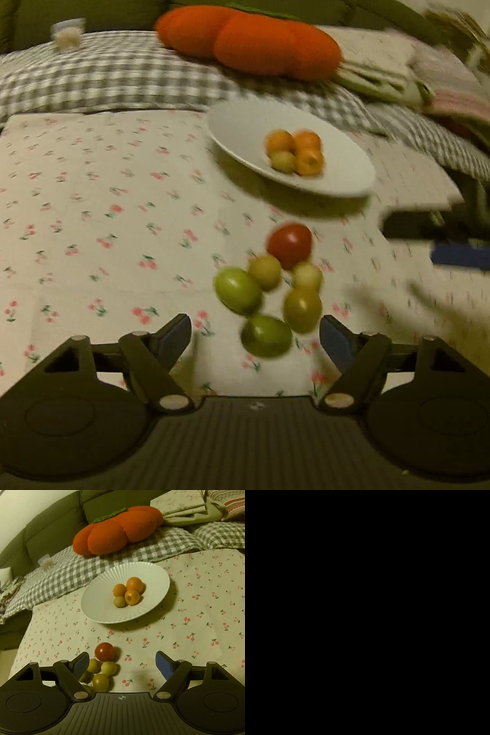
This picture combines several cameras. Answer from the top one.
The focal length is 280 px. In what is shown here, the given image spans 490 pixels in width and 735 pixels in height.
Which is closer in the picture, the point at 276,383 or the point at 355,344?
the point at 355,344

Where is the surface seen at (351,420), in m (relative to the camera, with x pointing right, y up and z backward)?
(0.023, -0.039, -0.050)

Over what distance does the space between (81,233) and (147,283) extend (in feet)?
0.265

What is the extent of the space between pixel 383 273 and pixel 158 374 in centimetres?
24.3

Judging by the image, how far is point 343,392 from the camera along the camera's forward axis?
0.204ft

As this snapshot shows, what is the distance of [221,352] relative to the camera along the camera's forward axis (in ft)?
0.585

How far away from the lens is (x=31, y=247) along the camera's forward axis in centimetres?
19.4

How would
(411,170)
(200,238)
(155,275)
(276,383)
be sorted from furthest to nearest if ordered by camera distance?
(411,170) > (200,238) > (155,275) > (276,383)

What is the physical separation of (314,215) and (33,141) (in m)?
0.387

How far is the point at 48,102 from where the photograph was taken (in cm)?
31.5

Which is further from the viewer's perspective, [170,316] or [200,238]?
[200,238]

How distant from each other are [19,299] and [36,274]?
0.025 metres

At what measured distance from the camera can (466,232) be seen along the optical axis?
0.091 metres

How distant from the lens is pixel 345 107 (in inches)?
18.10

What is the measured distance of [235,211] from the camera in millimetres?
262

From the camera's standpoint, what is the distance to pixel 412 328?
8.47 inches

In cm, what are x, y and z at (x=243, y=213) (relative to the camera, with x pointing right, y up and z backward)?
(-0.1, 3.0, -26.4)

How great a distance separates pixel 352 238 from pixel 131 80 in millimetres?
383

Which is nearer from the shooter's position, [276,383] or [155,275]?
[276,383]

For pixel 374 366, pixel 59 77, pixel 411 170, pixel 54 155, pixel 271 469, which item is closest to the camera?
pixel 271 469

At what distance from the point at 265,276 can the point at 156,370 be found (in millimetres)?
137

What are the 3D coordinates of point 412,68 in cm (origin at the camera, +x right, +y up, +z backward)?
(46.5, 50.5, -57.3)

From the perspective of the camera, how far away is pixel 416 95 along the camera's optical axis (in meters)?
0.548
